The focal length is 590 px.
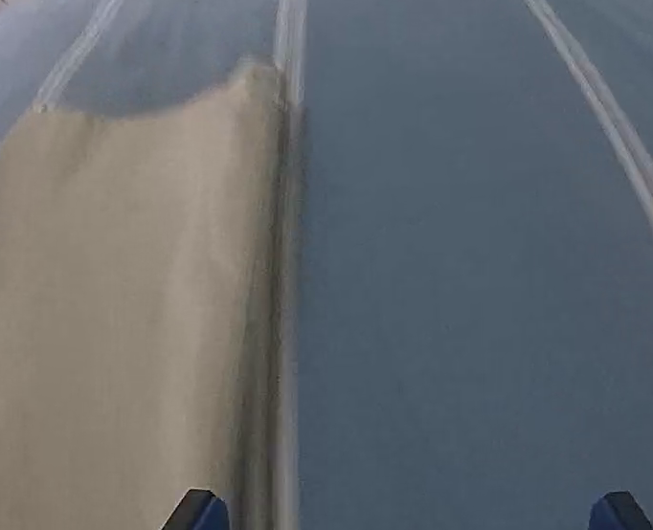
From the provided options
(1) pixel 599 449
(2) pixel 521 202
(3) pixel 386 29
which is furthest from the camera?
(3) pixel 386 29

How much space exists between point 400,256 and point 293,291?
43 mm

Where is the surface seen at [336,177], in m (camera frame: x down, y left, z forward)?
(-0.039, -0.004, 0.265)

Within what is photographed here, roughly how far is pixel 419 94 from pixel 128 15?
0.972ft

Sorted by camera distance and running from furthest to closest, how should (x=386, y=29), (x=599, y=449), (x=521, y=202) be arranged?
(x=386, y=29)
(x=521, y=202)
(x=599, y=449)

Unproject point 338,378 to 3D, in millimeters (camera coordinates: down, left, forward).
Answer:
(38, -4, 197)

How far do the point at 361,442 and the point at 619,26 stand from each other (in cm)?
32.6

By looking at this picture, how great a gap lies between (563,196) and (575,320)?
6.6cm

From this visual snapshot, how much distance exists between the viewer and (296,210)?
0.254m

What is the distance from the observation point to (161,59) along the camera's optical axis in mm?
379

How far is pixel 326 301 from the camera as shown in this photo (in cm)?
21.9

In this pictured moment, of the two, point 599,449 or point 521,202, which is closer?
point 599,449

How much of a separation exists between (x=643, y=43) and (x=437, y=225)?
22.0 centimetres

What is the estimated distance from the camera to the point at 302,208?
25.5 cm

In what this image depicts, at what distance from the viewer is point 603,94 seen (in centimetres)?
28.7

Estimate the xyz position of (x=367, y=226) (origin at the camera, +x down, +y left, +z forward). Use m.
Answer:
(-0.016, -0.016, 0.242)

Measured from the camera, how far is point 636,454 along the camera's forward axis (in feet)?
0.529

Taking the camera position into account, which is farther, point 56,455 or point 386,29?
point 386,29

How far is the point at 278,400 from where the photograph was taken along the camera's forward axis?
19.5cm

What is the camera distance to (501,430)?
0.575 feet

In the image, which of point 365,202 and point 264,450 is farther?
point 365,202

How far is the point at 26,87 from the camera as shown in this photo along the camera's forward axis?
40.9cm

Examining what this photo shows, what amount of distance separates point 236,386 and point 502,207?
0.130 metres
